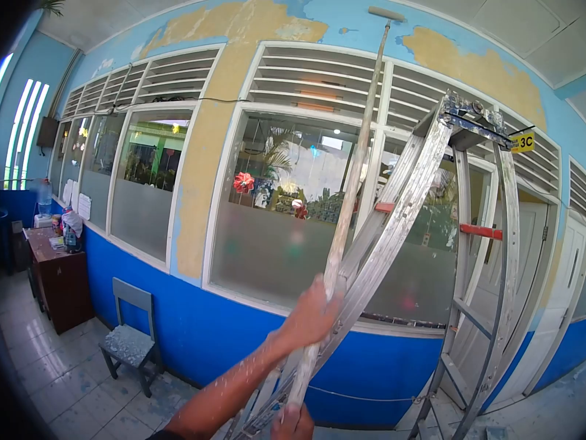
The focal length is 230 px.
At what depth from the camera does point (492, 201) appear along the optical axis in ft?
2.977

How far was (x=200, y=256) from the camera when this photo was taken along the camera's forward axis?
123.9 cm

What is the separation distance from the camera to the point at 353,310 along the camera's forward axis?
0.449m

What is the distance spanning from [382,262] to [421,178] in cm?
19.7

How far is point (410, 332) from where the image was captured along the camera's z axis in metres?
1.030

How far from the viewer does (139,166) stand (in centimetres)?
398.2

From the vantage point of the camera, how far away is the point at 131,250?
146.1 centimetres

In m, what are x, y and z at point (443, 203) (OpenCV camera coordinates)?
(2.313, -0.249, 2.912)

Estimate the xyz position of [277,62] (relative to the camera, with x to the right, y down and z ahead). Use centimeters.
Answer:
(-12.6, -100.6, 118.7)

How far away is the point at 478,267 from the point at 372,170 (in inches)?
34.00

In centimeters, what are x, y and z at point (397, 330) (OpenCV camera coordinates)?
(56.5, 62.1, 104.5)

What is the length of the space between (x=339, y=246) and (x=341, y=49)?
48.79 inches

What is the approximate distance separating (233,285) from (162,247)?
0.580 metres

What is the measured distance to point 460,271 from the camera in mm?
668

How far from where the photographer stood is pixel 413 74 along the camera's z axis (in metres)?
0.979

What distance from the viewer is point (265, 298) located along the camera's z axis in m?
1.221

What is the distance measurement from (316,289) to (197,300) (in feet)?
3.893
